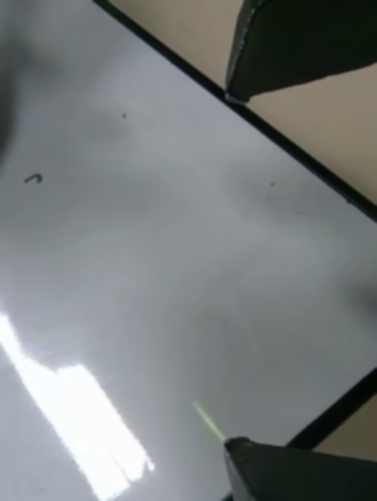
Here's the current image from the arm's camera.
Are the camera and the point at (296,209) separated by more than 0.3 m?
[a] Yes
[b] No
[b] No
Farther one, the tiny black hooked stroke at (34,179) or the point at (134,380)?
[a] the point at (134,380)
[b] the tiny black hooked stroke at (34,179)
[b] the tiny black hooked stroke at (34,179)
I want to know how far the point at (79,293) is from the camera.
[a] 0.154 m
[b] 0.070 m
[a] 0.154 m
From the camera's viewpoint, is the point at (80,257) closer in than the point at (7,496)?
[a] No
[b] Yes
[a] No
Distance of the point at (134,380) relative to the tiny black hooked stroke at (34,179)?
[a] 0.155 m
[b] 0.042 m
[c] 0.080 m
[c] 0.080 m
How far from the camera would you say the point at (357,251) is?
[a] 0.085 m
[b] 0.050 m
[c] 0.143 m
[c] 0.143 m
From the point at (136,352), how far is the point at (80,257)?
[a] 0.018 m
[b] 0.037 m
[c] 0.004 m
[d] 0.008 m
[b] 0.037 m
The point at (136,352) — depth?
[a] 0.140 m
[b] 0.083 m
[a] 0.140 m
